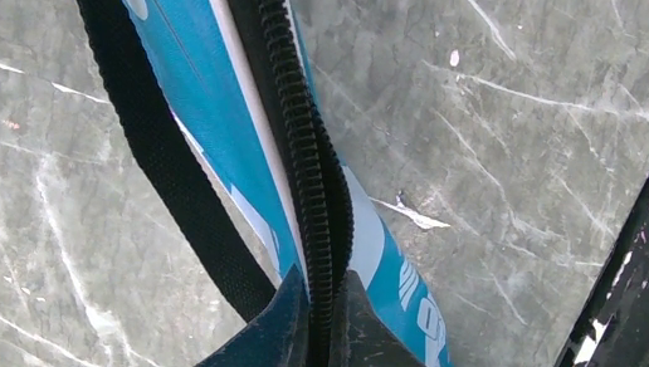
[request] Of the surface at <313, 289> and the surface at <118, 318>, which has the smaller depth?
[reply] In this photo, of the surface at <313, 289> and the surface at <118, 318>, the one closer to the camera is the surface at <313, 289>.
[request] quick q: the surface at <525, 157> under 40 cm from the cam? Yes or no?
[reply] Yes
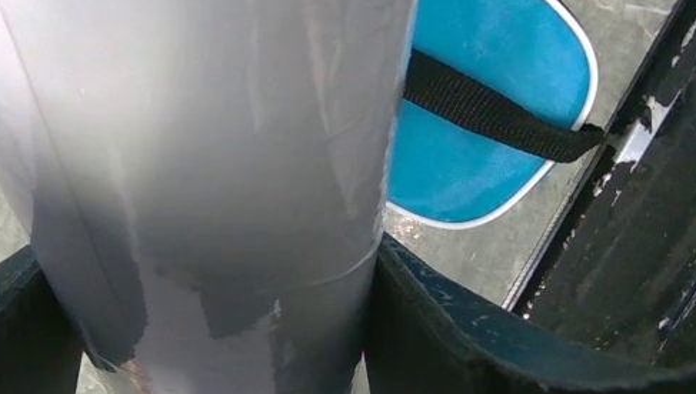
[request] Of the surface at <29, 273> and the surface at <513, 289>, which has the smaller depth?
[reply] In this photo, of the surface at <29, 273> and the surface at <513, 289>, the one closer to the camera is the surface at <29, 273>.
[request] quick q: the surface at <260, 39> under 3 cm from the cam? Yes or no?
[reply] No
